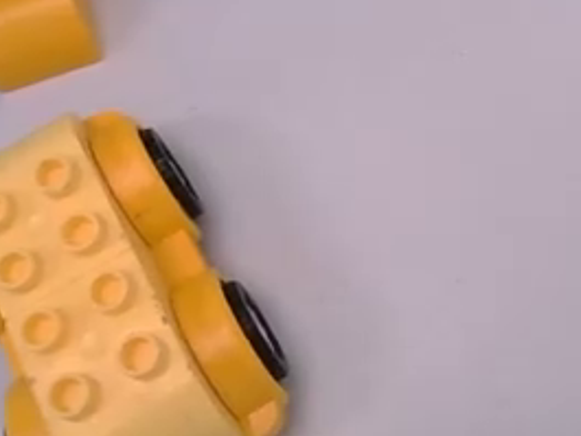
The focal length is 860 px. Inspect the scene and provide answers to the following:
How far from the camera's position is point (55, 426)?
0.187 metres

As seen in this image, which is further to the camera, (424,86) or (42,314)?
(424,86)

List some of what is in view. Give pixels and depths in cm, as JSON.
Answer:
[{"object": "wheeled car", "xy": [95, 320], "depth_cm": 19.0}]

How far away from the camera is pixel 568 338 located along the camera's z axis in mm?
208

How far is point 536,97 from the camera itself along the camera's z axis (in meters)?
0.230

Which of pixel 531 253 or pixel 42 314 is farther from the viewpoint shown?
pixel 531 253

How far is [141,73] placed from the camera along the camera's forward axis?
25.6 cm

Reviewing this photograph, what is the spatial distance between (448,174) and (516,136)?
0.021 metres

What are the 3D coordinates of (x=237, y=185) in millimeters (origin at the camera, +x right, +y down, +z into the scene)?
(-14, -9, 239)

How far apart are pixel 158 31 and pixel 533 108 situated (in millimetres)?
113

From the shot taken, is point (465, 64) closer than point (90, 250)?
No

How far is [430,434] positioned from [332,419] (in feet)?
0.080

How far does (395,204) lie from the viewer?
8.99 inches

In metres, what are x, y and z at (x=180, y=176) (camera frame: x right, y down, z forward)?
(-0.028, -0.011, 0.233)

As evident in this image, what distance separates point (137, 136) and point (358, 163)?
6.0 cm

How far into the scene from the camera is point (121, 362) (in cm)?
18.3

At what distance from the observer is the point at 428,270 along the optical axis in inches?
8.70

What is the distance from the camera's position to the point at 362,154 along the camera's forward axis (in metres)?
0.234
